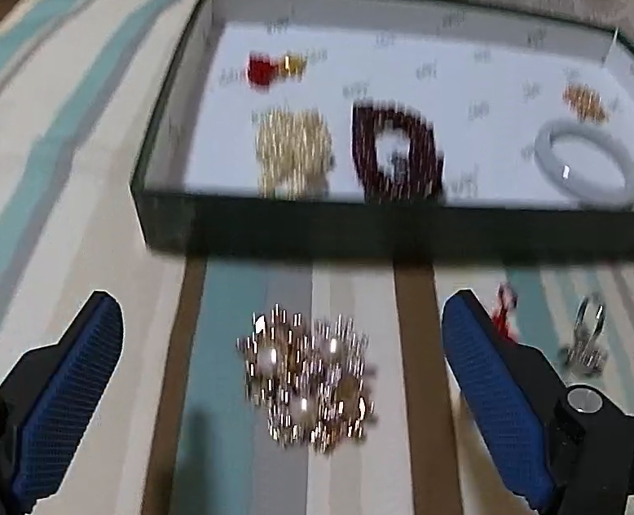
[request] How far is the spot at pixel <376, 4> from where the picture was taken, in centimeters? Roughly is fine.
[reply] 32 centimeters, roughly.
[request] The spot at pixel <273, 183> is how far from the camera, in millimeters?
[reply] The camera is 221 millimeters from the spot at pixel <273, 183>.
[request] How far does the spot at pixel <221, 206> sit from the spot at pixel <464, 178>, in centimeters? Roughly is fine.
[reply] About 13 centimeters.
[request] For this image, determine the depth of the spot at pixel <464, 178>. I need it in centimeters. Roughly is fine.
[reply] The depth is 25 centimeters.
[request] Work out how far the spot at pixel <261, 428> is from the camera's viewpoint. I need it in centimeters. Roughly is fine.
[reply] 16 centimeters, roughly.
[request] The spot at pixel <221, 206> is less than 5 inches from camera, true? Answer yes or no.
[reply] no
